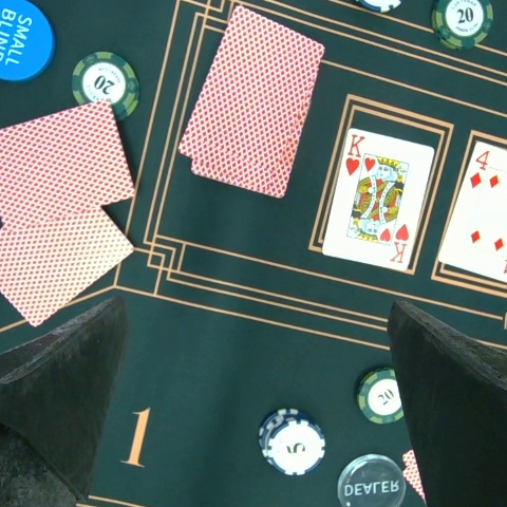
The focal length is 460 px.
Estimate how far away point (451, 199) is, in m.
0.321
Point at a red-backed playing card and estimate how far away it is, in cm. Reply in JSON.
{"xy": [248, 116], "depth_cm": 29.8}
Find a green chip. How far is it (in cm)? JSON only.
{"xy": [106, 81], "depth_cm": 28.6}
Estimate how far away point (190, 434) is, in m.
0.320
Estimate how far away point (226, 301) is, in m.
0.313
